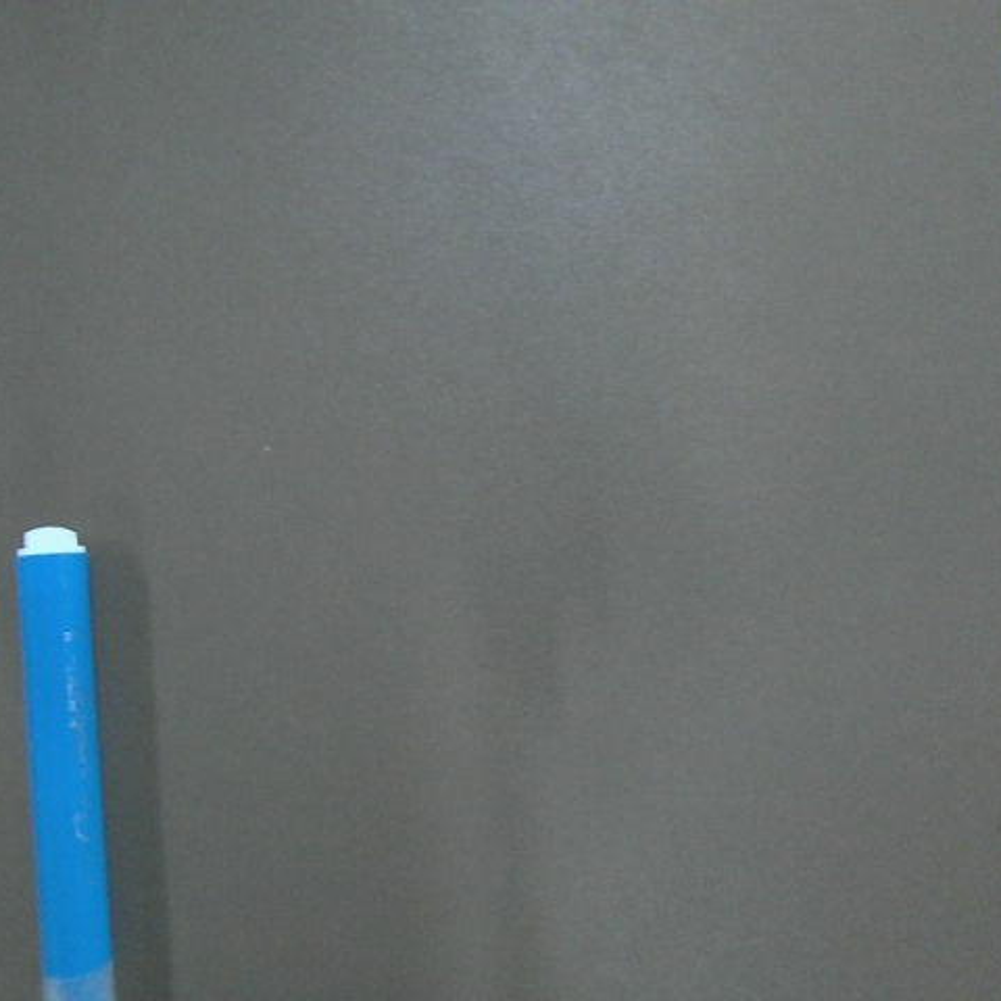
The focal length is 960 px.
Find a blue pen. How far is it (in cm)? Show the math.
Position in the image: (53, 562)
Endpoints: (31, 766), (98, 762)
Apparent span = sqrt((98 - 31)**2 + (766 - 762)**2) = 67 px
True span ~ 1.3 cm
Distance = focal length * true span / apparent span = 960 * 1.3 / 67 = 18.6 cm
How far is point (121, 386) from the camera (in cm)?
22.1
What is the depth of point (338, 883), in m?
0.21
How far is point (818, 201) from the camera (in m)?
0.22
